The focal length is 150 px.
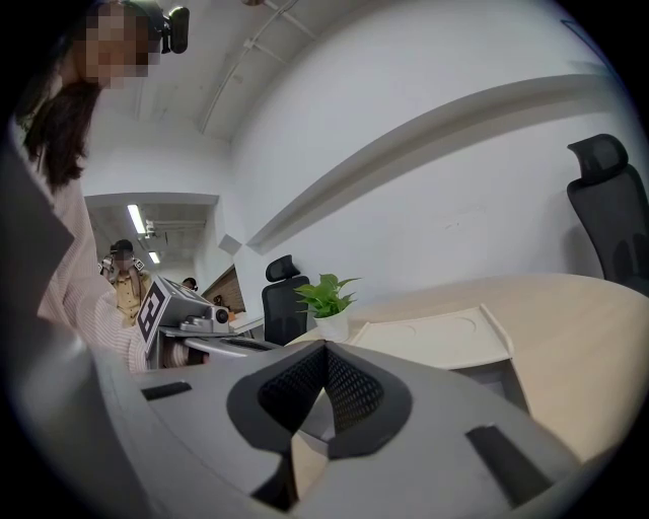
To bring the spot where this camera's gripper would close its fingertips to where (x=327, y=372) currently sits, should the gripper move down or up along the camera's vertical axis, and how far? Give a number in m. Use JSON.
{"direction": "down", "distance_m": 0.031}

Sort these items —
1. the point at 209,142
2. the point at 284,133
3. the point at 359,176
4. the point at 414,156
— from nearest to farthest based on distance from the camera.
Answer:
the point at 414,156
the point at 359,176
the point at 284,133
the point at 209,142

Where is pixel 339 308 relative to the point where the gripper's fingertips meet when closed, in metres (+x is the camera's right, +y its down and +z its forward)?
(0.049, 0.094, 0.337)

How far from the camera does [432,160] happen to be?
56.6cm

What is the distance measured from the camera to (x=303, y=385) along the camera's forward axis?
81 millimetres

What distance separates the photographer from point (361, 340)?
0.281 m

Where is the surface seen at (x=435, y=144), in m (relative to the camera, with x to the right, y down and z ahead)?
(0.532, -0.557, 0.536)

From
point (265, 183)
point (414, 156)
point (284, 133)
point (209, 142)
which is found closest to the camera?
point (414, 156)

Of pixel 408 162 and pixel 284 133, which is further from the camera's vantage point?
pixel 284 133

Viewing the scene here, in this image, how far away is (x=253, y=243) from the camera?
4.831ft

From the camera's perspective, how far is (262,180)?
1164 millimetres

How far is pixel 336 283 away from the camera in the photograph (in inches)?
18.18

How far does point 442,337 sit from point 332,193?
0.928 metres

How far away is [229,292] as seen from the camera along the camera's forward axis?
2.411 metres

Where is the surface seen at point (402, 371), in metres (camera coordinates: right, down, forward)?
(0.041, 0.059, 0.065)

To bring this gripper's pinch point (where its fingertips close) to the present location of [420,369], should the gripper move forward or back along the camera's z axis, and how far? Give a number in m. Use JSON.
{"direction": "back", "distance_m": 0.042}

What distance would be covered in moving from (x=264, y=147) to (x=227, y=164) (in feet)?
2.628

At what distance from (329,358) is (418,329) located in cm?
23.2

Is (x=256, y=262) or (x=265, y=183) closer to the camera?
(x=265, y=183)

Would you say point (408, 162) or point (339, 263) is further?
point (339, 263)

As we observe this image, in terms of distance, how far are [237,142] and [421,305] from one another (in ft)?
7.795

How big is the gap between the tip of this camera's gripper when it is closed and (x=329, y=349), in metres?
0.016

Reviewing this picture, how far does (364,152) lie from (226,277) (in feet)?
8.838

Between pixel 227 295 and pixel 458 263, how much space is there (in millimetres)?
3152

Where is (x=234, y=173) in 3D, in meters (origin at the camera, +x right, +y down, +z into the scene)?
(-1.068, -1.016, 1.511)

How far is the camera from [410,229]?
692 millimetres

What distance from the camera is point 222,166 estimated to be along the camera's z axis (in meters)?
1.474
